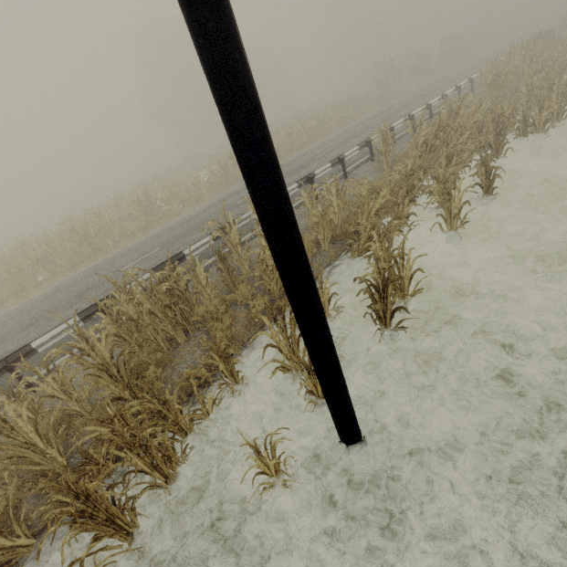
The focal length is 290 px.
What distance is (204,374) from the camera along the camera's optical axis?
17.4 ft

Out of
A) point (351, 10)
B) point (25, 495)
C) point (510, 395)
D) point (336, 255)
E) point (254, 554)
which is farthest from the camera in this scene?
point (351, 10)

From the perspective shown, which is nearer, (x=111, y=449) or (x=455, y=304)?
(x=111, y=449)

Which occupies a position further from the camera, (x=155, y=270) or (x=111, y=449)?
(x=155, y=270)

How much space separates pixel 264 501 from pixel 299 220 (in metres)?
7.99

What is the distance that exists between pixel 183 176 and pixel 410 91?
23.8 m

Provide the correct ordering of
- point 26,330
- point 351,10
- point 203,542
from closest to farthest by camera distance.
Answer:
point 203,542 → point 26,330 → point 351,10

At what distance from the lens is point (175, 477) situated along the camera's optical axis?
4120 mm

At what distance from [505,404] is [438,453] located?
1.18 m

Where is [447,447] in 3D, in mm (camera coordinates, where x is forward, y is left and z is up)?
(3736, -2076, -2078)

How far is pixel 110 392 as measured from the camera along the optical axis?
4200 mm

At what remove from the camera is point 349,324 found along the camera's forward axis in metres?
6.11

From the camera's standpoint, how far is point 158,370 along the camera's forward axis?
5643mm

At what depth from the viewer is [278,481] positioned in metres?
3.69

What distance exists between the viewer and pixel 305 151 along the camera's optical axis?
65.0ft

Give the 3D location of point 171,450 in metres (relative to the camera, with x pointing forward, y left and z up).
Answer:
(4.00, 1.53, -2.28)

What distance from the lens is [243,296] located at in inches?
260

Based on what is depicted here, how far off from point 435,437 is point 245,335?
12.0ft

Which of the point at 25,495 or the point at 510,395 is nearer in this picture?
the point at 510,395

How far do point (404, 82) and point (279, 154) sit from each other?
90.5ft
